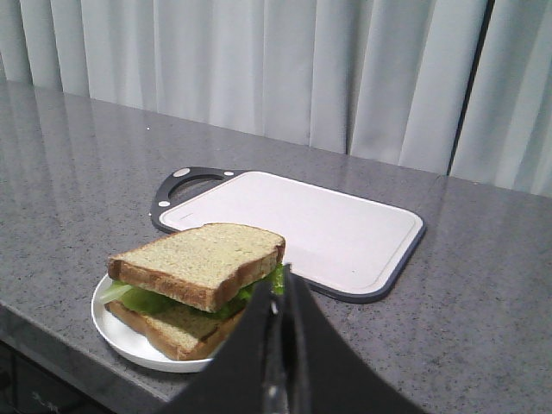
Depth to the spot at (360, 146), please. 85.2 centimeters
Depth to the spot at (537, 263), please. 51.8 centimeters
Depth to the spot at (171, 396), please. 31.6 centimeters
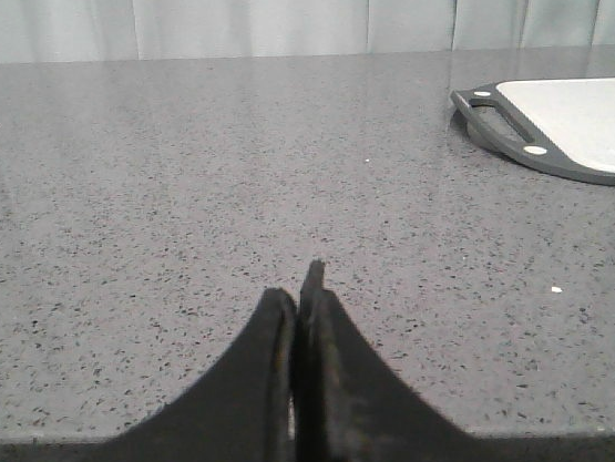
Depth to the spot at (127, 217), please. 33.7 centimeters
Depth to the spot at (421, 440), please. 6.7 centimeters
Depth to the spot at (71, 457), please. 19.4 centimeters
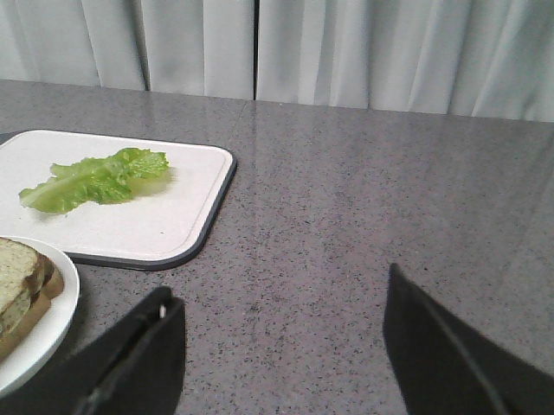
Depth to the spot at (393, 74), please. 72.1 centimeters
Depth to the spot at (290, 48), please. 71.6 centimeters
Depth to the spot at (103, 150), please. 56.6 centimeters
